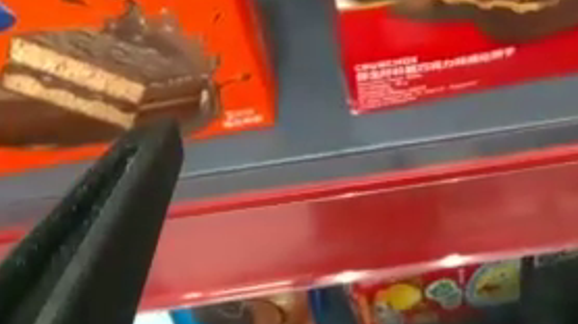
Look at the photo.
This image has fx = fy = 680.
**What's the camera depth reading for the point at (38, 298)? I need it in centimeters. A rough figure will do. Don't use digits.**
Nine centimetres

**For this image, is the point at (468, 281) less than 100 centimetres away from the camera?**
Yes

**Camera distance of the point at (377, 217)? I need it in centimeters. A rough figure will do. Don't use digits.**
Twenty-three centimetres

